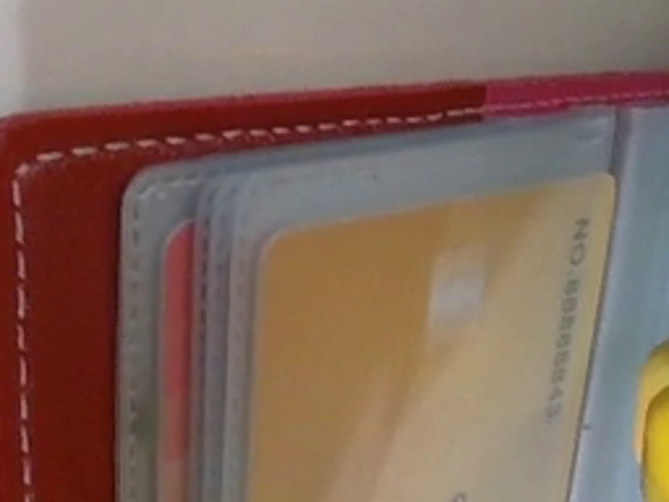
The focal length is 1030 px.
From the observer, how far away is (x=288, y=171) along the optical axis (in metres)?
0.091

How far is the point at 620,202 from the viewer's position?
0.130m

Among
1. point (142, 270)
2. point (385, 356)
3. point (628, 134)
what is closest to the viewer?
point (142, 270)

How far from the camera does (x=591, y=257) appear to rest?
0.129 m

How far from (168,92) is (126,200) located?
0.013 metres

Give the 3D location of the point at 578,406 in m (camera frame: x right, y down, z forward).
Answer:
(0.032, 0.021, 0.137)

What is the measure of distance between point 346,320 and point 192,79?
2.8cm

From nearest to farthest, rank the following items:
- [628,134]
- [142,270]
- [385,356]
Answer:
1. [142,270]
2. [385,356]
3. [628,134]

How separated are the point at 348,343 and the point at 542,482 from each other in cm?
4.7

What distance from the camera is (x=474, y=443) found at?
0.123 metres

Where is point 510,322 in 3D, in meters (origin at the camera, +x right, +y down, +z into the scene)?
(0.020, 0.008, 0.121)

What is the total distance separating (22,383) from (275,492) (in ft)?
0.105

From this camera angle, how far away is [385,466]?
113mm

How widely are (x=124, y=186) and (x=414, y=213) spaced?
34 mm

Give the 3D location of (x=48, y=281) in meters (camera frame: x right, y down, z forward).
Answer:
(-0.022, 0.002, 0.078)

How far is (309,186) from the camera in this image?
9.3 centimetres

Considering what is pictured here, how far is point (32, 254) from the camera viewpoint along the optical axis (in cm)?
7.7

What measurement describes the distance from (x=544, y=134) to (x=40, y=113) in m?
0.059

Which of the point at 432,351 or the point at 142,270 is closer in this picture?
the point at 142,270

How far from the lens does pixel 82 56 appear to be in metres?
0.082

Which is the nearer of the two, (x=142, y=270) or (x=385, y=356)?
(x=142, y=270)

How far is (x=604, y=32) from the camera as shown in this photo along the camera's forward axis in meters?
0.130
